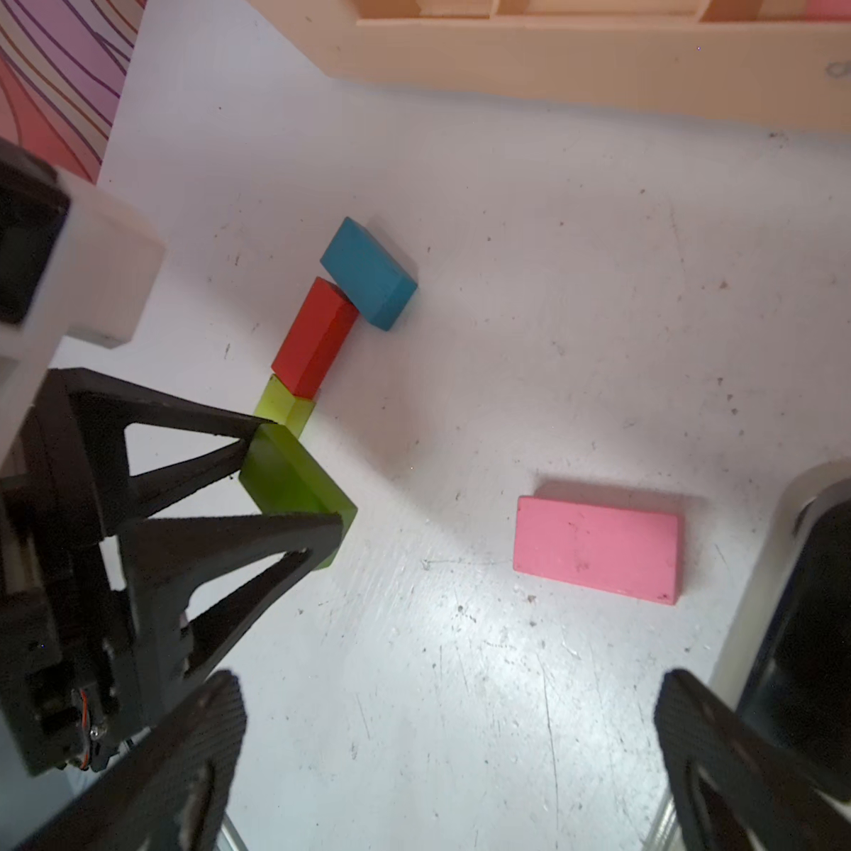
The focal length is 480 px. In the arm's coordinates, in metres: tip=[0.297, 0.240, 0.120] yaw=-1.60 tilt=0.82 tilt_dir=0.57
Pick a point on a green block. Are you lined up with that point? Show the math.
Green block: pixel (291, 479)
Going straight down, the gripper lands at: (604, 609)
Error right in the image ≈ -0.112 m
Error up in the image ≈ 0.047 m
Image right, in the arm's axes = (cos(yaw), sin(yaw)) = (cos(-1.60), sin(-1.60)) = (-0.029, -1.000)
Image up, in the arm's axes = (-sin(yaw), cos(yaw)) = (1.000, -0.029)
Move = error right · image right + error up · image up = -0.112 · (-0.029, -1.000) + 0.047 · (1.000, -0.029) = (0.050, 0.111) m
Goal = tip + move = (0.297, 0.240) + (0.050, 0.111) = (0.347, 0.351) m
Distance to move = √(0.050² + 0.111²) = 0.122 m
Lined up (within 0.02 m)? 0.122 ≥ 0.02, so no
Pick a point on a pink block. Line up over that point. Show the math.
Pink block: pixel (596, 549)
Going straight down, the gripper lands at: (604, 609)
Error right in the image ≈ 0.001 m
Error up in the image ≈ 0.022 m
Image right, in the arm's axes = (cos(yaw), sin(yaw)) = (cos(-1.60), sin(-1.60)) = (-0.029, -1.000)
Image up, in the arm's axes = (-sin(yaw), cos(yaw)) = (1.000, -0.029)
Move = error right · image right + error up · image up = 0.001 · (-0.029, -1.000) + 0.022 · (1.000, -0.029) = (0.022, -0.002) m
Goal = tip + move = (0.297, 0.240) + (0.022, -0.002) = (0.319, 0.238) m
Distance to move = √(0.022² + (-0.002)²) = 0.022 m
Lined up already (within 0.02 m)? 0.022 ≥ 0.02, so no
